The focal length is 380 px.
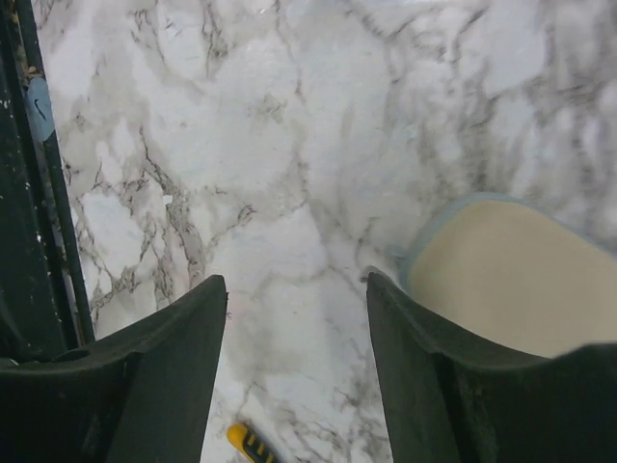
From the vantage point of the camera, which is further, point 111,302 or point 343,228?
point 111,302

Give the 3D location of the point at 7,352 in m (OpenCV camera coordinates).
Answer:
(-0.238, 0.093, 0.293)

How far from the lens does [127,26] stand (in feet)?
0.68

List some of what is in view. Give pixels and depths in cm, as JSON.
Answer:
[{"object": "pliers", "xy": [246, 444], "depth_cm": 25.1}, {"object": "table", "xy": [289, 145], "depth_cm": 20.7}]

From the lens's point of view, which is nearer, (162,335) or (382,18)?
(162,335)

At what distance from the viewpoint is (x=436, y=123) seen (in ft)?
0.62

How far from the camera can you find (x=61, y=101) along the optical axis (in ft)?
0.75

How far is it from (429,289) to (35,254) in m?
0.27

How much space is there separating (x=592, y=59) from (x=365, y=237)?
0.13m

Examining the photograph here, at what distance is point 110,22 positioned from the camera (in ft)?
0.69

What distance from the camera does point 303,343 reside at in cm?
23.9

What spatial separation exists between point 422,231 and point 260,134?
0.338ft

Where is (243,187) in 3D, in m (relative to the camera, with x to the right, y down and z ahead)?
(-0.039, -0.026, 0.219)

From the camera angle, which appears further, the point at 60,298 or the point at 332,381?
the point at 60,298

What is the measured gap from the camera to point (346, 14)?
0.18 metres

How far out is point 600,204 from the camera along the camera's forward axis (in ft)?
0.60

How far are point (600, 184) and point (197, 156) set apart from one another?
0.693 feet

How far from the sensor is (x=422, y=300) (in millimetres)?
209
